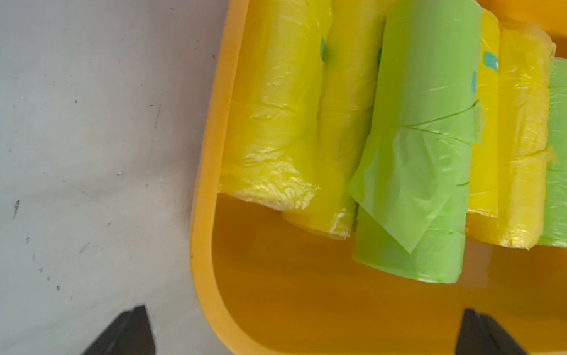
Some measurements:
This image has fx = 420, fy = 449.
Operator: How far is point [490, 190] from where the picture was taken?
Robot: 25.9 centimeters
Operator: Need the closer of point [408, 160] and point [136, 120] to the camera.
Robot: point [408, 160]
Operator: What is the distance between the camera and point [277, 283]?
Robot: 24.8 centimeters
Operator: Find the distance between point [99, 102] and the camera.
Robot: 21.5 centimeters
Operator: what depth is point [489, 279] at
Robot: 32.3 centimeters
